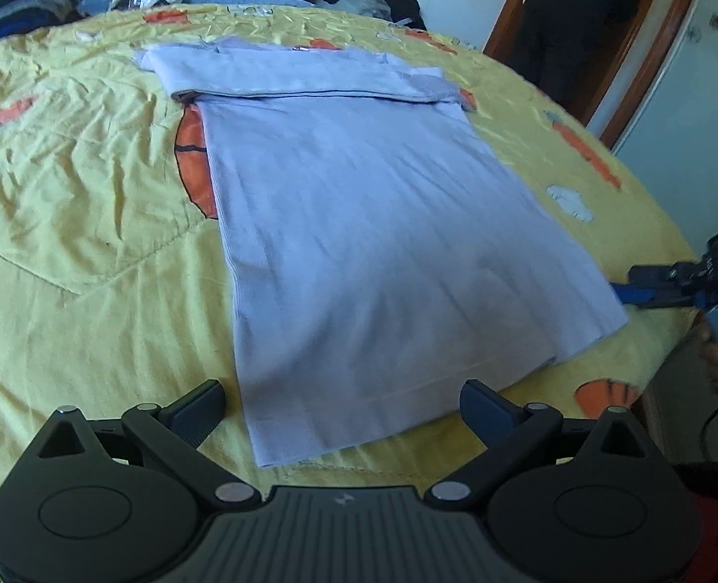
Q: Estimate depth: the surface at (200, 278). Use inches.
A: about 6.8 inches
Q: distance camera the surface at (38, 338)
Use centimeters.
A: about 12.3 centimeters
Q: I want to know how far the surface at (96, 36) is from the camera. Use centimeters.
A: about 35.4 centimeters
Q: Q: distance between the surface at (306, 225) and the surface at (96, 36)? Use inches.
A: about 21.1 inches
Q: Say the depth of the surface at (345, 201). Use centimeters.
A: about 23.5 centimeters
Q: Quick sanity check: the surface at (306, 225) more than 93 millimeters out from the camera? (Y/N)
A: Y
